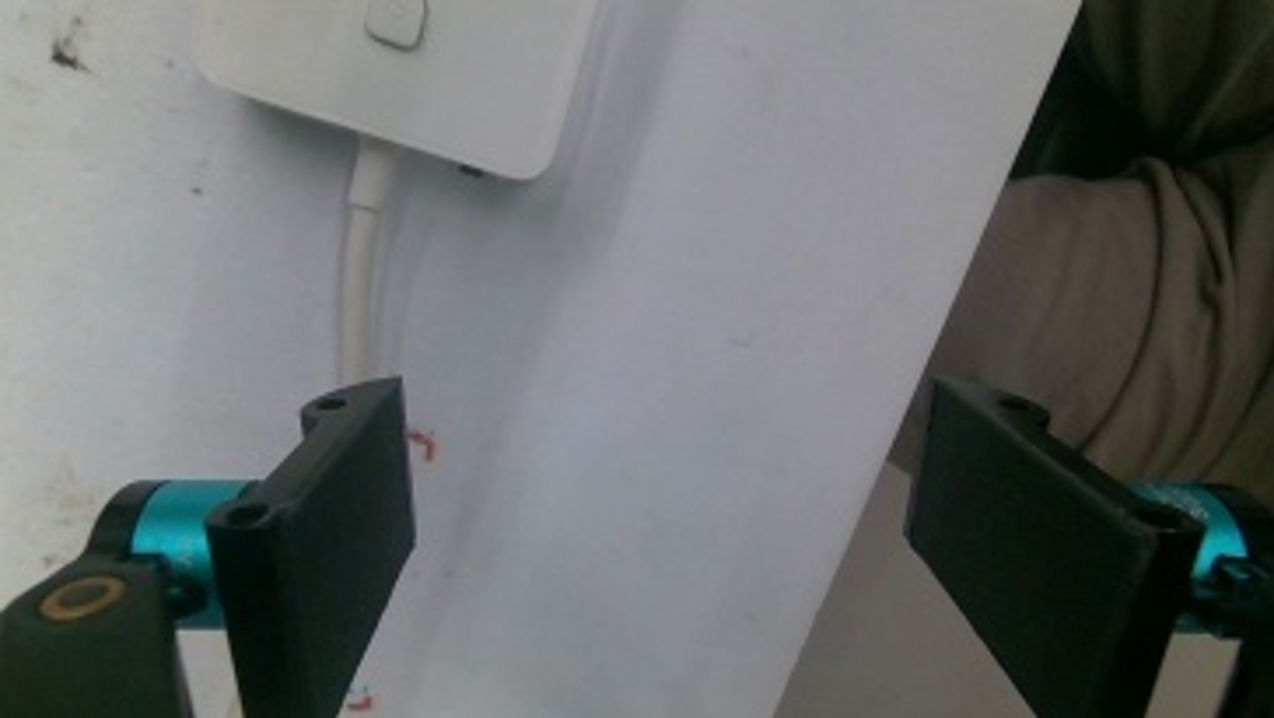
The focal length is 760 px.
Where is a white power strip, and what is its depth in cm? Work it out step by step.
Location: (442, 75)
Edges: (232, 89), (572, 89)
Size in the image = 572 - 232 = 340 px
Physical size ≈ 7.8 cm
Depth = focal length · physical size / size in the image = 760 · 7.8 / 340 = 17.4 cm
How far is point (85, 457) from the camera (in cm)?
22.3
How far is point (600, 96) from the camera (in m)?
0.209
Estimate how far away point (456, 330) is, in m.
0.224
